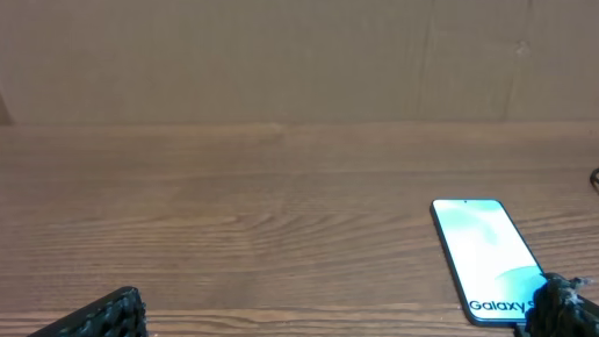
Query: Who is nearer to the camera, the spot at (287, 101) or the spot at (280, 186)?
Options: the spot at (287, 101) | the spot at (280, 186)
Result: the spot at (280, 186)
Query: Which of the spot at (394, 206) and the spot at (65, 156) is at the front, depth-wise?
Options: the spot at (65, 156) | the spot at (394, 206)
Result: the spot at (394, 206)
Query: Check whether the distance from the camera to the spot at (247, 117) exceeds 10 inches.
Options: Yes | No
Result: Yes
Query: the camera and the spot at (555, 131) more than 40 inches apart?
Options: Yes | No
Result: No
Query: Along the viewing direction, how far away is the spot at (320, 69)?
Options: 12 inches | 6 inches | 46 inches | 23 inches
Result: 23 inches
